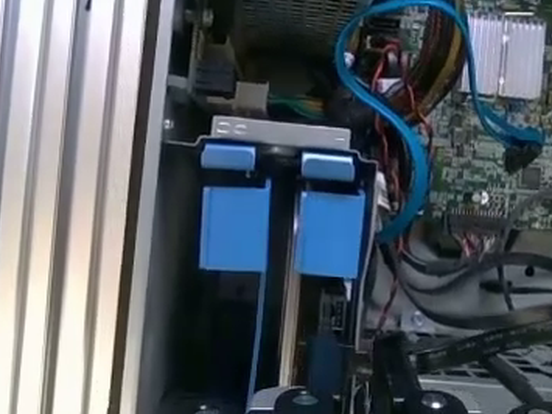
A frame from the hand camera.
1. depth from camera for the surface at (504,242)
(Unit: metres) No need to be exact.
0.32 m
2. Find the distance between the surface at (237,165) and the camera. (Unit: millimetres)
192 mm
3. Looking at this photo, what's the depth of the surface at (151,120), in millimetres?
181 mm
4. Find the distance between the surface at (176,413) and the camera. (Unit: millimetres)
102 mm
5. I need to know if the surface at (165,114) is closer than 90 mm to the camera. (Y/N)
N
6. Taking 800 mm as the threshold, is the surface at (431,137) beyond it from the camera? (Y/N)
N
